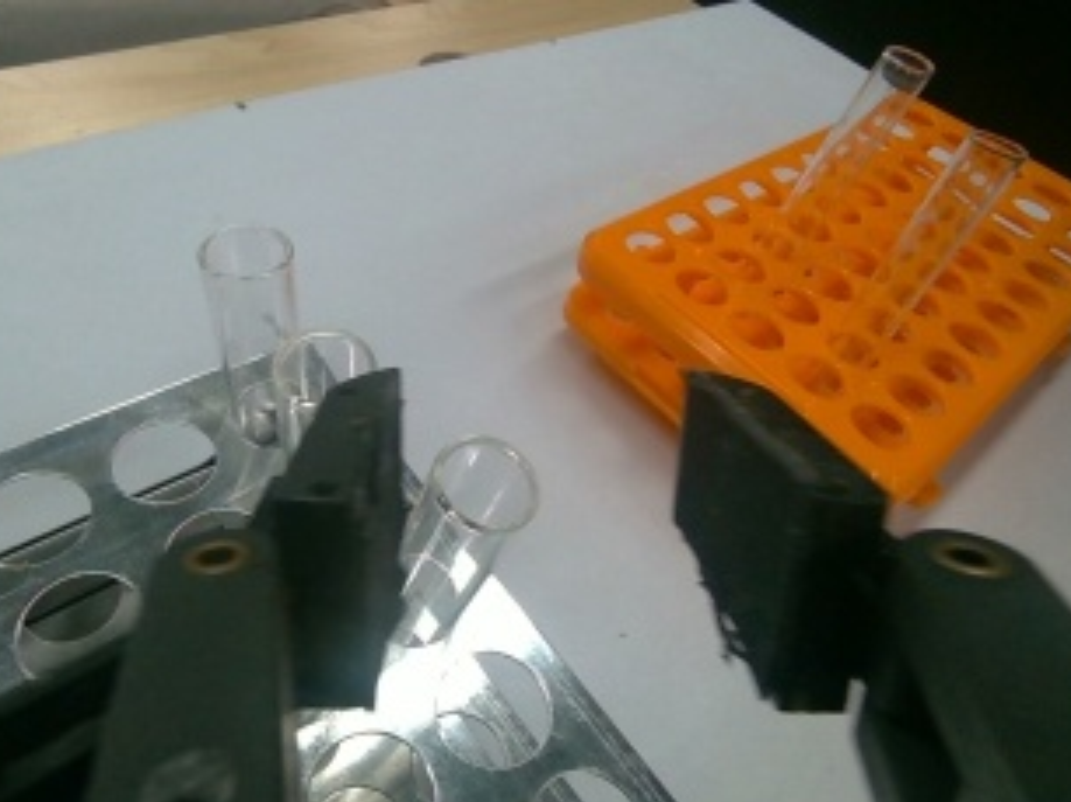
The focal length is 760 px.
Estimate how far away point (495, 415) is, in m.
0.256
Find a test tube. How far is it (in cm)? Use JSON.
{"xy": [988, 159], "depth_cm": 19.2}
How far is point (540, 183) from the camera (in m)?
0.348
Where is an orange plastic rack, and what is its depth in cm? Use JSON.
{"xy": [691, 299], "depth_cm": 23.6}
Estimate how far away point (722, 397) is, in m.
0.096
